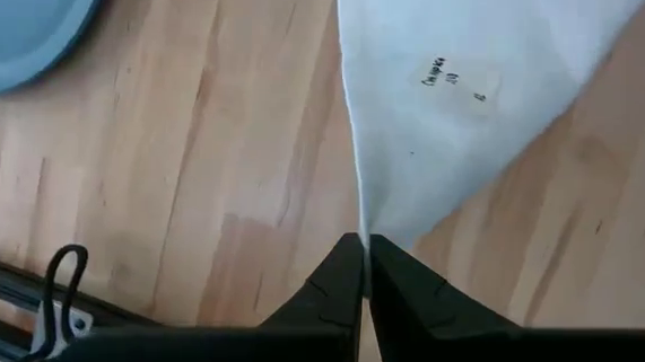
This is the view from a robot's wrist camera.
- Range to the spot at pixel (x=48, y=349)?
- Close to 30.4 cm.
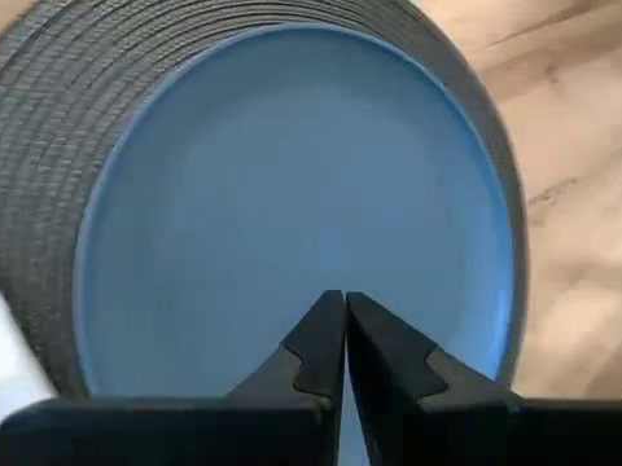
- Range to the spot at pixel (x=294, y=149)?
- Close to 23.7 cm.
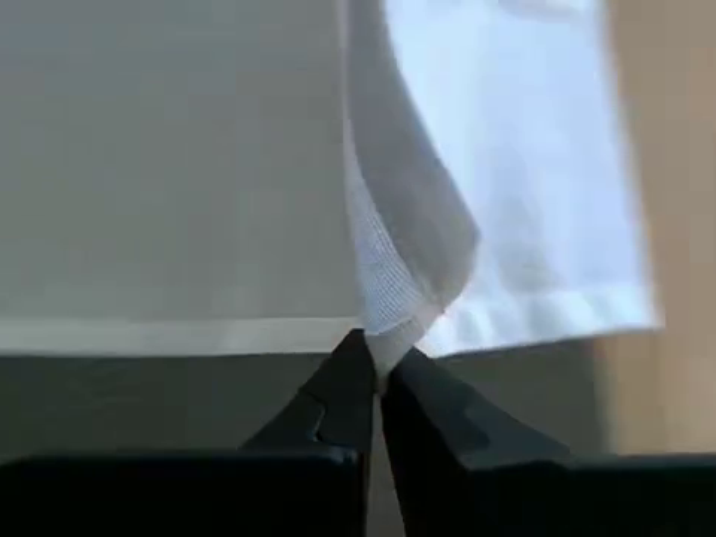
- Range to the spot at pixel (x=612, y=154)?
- Close to 19.8 cm.
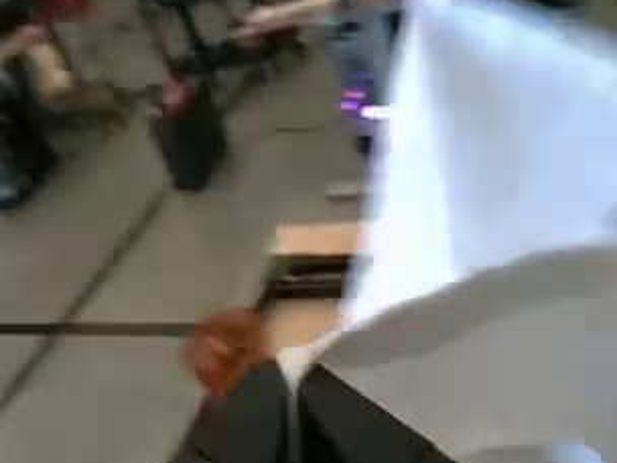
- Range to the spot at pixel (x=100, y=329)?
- Close to 261.7 cm.
